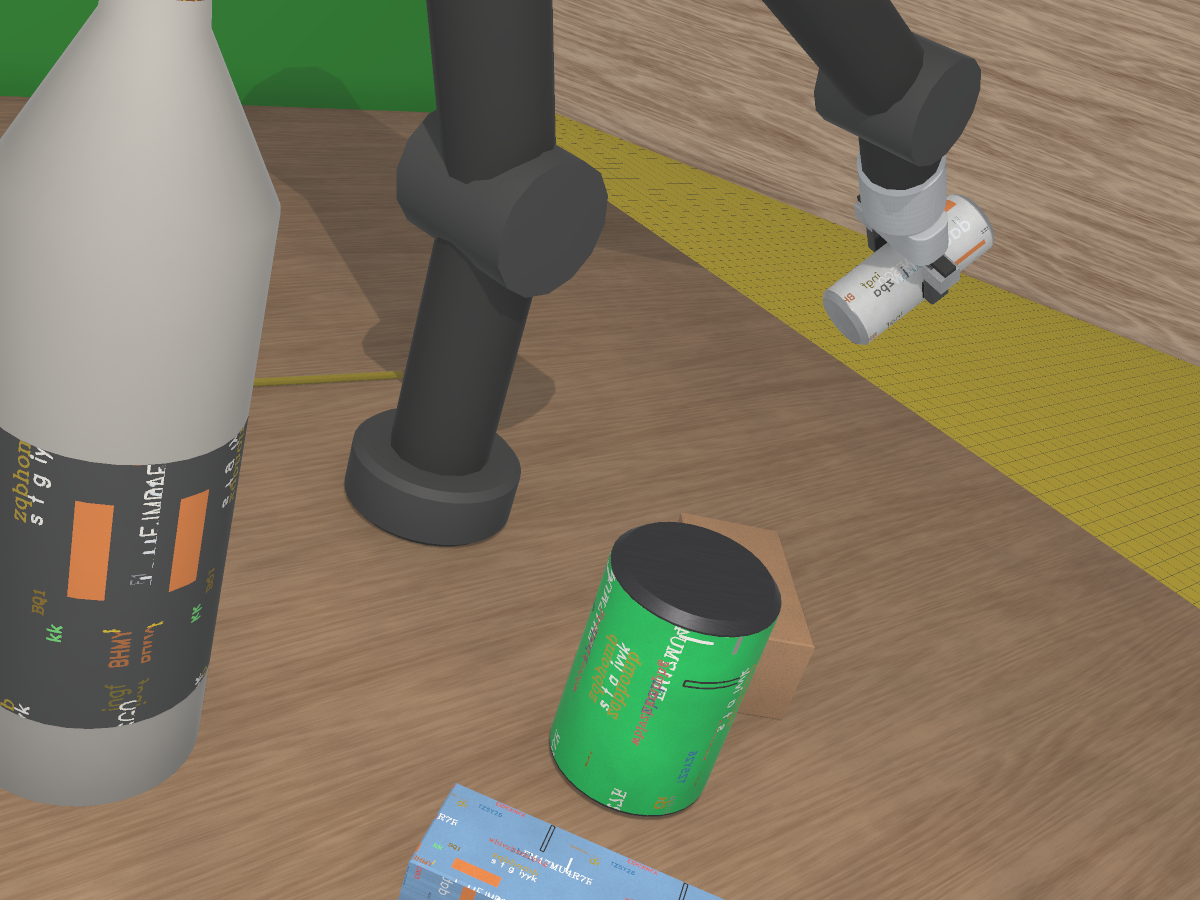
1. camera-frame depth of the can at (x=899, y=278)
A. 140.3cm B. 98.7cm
B
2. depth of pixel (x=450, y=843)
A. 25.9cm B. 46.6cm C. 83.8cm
B
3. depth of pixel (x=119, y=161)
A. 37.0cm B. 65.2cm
A
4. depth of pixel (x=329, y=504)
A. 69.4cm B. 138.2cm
A
